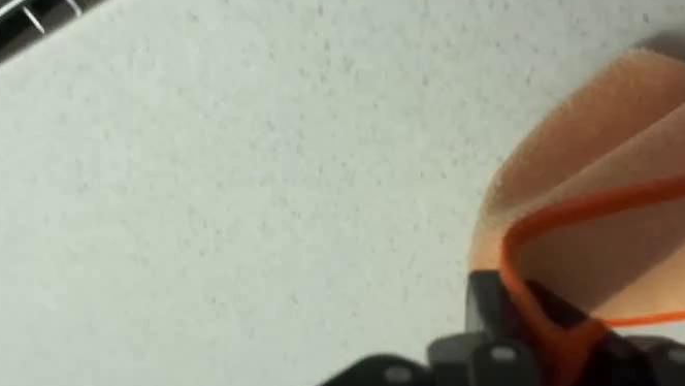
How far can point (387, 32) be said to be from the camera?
306 millimetres

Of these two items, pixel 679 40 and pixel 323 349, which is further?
pixel 323 349

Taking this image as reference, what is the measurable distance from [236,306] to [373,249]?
101mm

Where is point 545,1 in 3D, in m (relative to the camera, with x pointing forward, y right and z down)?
(0.282, 0.075, -0.071)

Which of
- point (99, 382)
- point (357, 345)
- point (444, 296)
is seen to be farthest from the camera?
point (99, 382)

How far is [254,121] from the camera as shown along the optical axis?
350 millimetres

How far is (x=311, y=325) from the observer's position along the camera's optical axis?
1.410 ft

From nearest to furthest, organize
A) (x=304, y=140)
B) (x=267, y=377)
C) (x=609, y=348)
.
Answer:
(x=609, y=348), (x=304, y=140), (x=267, y=377)

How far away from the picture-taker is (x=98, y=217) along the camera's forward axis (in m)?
0.416

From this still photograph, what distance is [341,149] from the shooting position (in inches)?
13.70

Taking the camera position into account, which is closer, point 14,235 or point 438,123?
point 438,123

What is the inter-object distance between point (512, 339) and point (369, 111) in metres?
0.210

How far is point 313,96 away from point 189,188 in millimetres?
93

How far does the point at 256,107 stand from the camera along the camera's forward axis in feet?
1.132

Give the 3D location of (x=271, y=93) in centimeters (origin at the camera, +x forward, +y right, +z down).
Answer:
(33.8, -3.1, -4.4)

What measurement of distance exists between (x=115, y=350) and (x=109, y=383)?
40 millimetres

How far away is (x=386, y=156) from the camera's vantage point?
0.344m

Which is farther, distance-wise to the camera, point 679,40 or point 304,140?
point 304,140

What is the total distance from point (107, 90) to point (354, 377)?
27.7 cm

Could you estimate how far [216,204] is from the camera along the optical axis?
38.9 centimetres

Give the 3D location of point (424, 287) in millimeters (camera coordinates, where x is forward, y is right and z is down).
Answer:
(389, 43, 49)

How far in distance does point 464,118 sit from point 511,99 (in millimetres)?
21

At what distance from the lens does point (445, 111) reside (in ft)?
1.057
